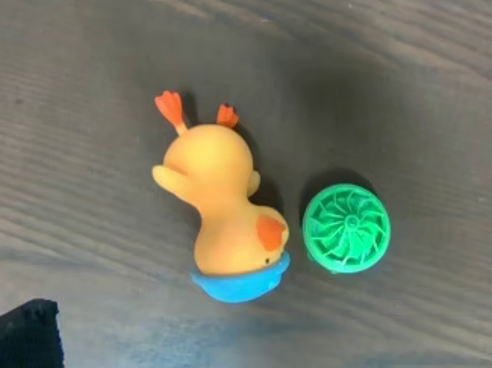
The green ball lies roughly 189 mm from the fingertips.
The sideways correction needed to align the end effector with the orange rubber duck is 45 mm left.
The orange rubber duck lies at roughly 268 mm from the camera.
